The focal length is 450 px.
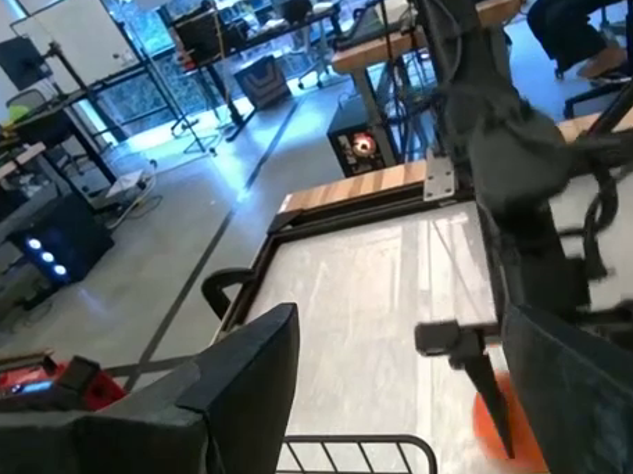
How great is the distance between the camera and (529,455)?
0.342 metres

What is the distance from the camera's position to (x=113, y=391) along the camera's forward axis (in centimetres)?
177.6

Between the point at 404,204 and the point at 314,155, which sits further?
the point at 314,155

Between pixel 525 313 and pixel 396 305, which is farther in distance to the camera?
pixel 396 305

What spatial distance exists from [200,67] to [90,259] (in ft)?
6.616

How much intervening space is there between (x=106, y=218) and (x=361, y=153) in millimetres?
2771

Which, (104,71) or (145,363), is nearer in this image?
(145,363)

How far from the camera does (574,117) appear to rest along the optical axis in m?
2.396

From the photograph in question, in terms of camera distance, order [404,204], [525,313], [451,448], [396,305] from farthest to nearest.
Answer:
1. [404,204]
2. [396,305]
3. [451,448]
4. [525,313]

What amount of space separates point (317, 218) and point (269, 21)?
3.932 metres

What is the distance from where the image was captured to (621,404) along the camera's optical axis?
60 mm

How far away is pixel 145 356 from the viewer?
2.286 metres

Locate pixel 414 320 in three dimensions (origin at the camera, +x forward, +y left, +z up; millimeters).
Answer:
(541, -121, -103)

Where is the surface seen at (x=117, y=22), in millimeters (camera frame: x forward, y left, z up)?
(4496, 1885, 2045)

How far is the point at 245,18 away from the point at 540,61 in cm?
260.4

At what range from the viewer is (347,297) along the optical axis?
629 millimetres

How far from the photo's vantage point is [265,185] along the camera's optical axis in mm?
3416

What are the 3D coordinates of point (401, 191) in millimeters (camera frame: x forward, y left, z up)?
(776, -150, 78)

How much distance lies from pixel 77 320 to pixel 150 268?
1.725 feet

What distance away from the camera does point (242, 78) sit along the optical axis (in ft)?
15.786

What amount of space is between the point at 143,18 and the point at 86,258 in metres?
2.503

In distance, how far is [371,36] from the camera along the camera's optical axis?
1.985 metres

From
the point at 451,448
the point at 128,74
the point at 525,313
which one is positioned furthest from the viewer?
the point at 128,74
